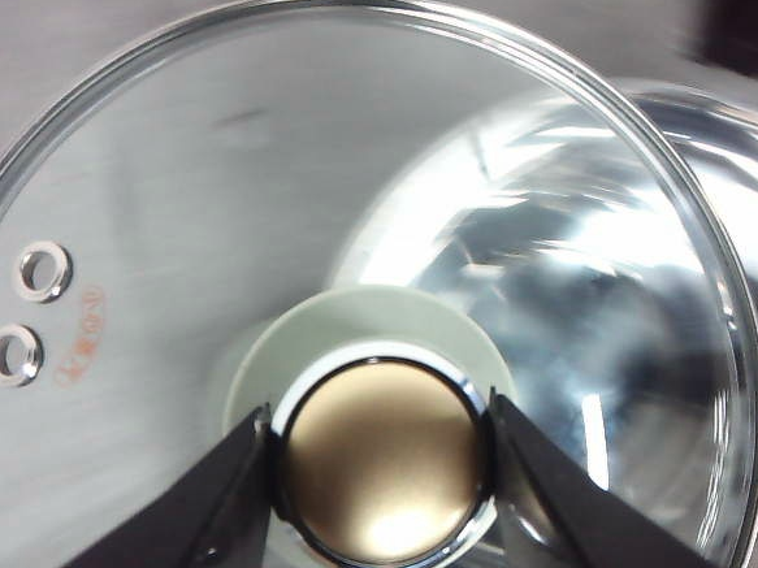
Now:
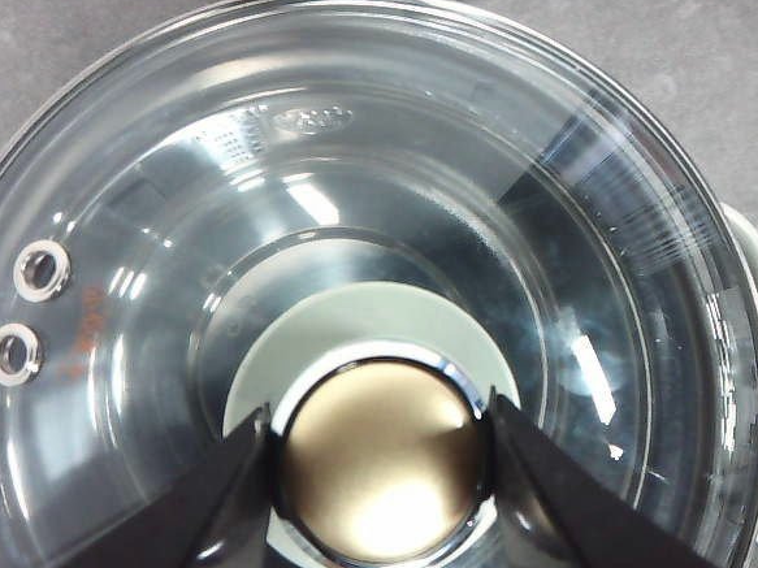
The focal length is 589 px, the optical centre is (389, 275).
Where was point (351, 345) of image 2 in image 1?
moved
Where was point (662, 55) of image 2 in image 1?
out of view
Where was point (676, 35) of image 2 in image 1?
out of view
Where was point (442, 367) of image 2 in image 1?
moved
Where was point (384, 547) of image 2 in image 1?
moved
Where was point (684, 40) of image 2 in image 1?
out of view
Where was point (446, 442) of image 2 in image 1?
moved
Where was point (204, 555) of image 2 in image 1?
on the gripper
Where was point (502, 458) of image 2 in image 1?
on the gripper
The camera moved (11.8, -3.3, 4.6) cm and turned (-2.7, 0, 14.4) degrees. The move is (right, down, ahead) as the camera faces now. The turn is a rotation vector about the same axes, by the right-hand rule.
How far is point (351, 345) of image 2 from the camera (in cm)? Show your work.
Same point in image 1: it moved, so can't triangulate
Estimated depth ~ 10.9 cm
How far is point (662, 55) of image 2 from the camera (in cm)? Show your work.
Same point in image 1: out of view, so can't triangulate
Estimated depth ~ 32.9 cm
